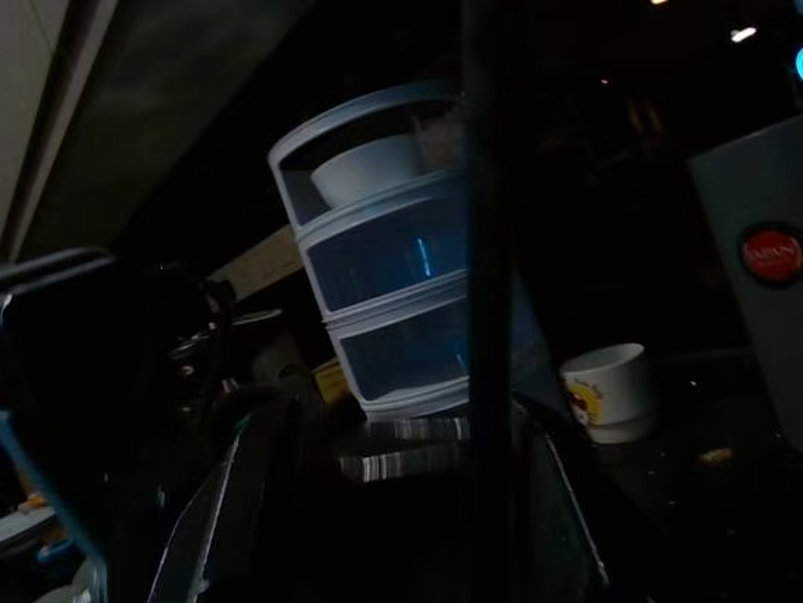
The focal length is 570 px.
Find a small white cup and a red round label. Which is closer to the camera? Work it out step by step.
Small white cup: pixel (608, 379), depth ≈ 54.4 cm
Red round label: pixel (772, 255), depth ≈ 38.8 cm
Comparison: 38.8 < 54.4
Answer: red round label
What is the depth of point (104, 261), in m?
0.162
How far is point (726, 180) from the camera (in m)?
0.398
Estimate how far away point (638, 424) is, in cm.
54.6
